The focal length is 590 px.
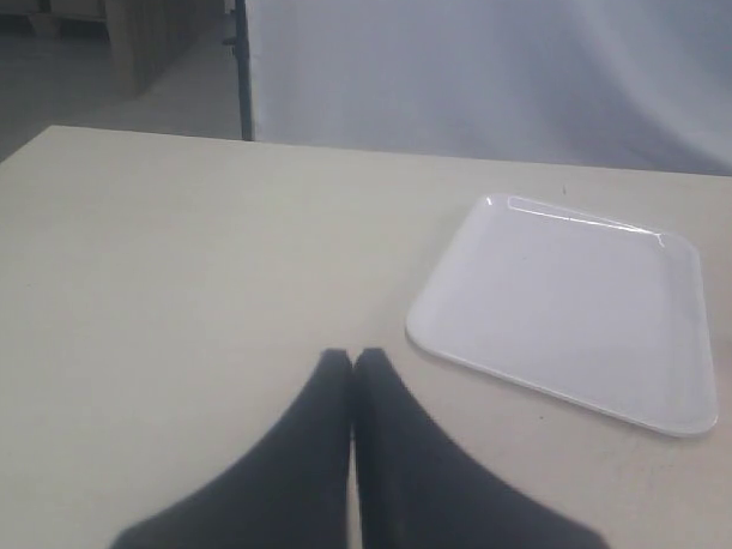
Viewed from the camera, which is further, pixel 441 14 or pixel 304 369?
pixel 441 14

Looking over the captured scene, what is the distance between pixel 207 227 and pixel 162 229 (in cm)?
3.7

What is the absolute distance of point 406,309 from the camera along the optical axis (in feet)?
1.425

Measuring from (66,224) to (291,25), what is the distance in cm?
48.6

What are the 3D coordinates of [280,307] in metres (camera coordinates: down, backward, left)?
(0.024, -0.428, 0.062)

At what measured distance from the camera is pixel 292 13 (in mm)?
825

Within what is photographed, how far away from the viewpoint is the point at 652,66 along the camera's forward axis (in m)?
0.841

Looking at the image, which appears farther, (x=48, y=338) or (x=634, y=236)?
(x=634, y=236)

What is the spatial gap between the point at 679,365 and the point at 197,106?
2216 millimetres

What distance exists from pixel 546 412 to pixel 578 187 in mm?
330

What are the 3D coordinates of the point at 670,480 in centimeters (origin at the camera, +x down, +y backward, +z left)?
(11.0, -33.0, -16.4)

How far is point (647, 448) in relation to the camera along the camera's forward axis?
346 millimetres

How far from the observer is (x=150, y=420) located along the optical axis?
0.340 m

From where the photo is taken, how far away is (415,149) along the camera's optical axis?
93.0cm

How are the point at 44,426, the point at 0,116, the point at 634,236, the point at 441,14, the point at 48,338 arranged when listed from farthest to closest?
the point at 0,116, the point at 441,14, the point at 634,236, the point at 48,338, the point at 44,426

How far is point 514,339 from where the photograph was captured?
0.412 m

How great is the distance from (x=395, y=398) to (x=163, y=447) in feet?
0.874

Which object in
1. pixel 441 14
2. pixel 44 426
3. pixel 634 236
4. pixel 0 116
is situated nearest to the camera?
pixel 44 426

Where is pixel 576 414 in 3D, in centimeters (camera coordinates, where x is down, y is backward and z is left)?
(8.3, -36.3, -12.6)

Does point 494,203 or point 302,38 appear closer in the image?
point 494,203

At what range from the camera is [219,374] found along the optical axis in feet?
1.220

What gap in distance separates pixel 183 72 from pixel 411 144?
2054mm

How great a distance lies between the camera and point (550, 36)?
82.5 cm
